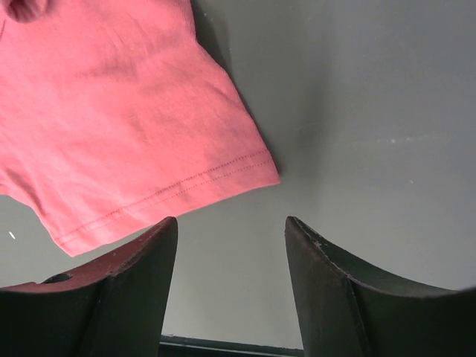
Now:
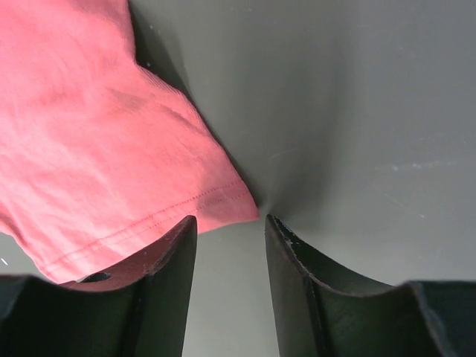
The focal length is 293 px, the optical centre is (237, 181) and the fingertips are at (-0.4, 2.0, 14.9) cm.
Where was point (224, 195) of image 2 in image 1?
[251, 162]
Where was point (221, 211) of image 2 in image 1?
[246, 177]
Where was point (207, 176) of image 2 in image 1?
[237, 146]
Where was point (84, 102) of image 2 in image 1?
[136, 74]
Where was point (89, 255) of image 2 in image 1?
[110, 223]
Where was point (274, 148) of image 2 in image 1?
[298, 122]
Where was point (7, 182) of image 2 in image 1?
[37, 150]
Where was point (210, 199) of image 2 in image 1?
[236, 167]
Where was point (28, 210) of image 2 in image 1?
[52, 178]
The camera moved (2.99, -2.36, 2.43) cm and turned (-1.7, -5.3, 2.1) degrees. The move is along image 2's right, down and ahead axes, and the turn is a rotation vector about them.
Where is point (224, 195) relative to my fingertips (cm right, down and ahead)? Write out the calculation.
Same point in image 1: (251, 162)
Lens distortion: small
With the camera's turn undone = (251, 162) rotated by (1.7, 5.3, -2.1) degrees = (278, 152)
Disparity in x = 278 - 224 = 54 px
Pixels from centre = 278 - 237 = 41 px
Depth = (focal length * move right - pixels from centre * move ahead) / disparity = (293 * 2.99 - 41 * 2.43) / 54 = (876.07 - 99.63) / 54 = 776.44 / 54 = 14.4 cm
Right of the camera = (x - centre x) * depth / focal length = (224 - 237) * 14.4 / 293 = -0.6 cm
Down from the camera = (y - centre y) * depth / focal length = (195 - 181) * 14.4 / 293 = 0.7 cm
From the fingertips = (right, down, depth) - fingertips = (-0.6, 0.7, 14.4) - (-0.4, 2.0, 14.9) = (-0.2, -1.3, -0.5) cm
Between the fingers? maybe
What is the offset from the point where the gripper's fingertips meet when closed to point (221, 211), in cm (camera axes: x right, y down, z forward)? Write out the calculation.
Same point in image 1: (246, 177)
Lens distortion: small
With the camera's turn undone = (246, 177) rotated by (1.7, 5.3, -2.1) degrees = (273, 167)
Disparity in x = 273 - 221 = 52 px
Pixels from centre = 273 - 237 = 36 px
Depth = (focal length * move right - pixels from centre * move ahead) / disparity = (293 * 2.99 - 36 * 2.43) / 52 = (876.07 - 87.48) / 52 = 788.59 / 52 = 15.2 cm
Right of the camera = (x - centre x) * depth / focal length = (221 - 237) * 15.2 / 293 = -0.8 cm
Down from the camera = (y - centre y) * depth / focal length = (211 - 181) * 15.2 / 293 = 1.6 cm
From the fingertips = (right, down, depth) - fingertips = (-0.8, 1.6, 15.2) - (-0.4, 2.0, 14.9) = (-0.4, -0.4, 0.3) cm
Between the fingers? maybe
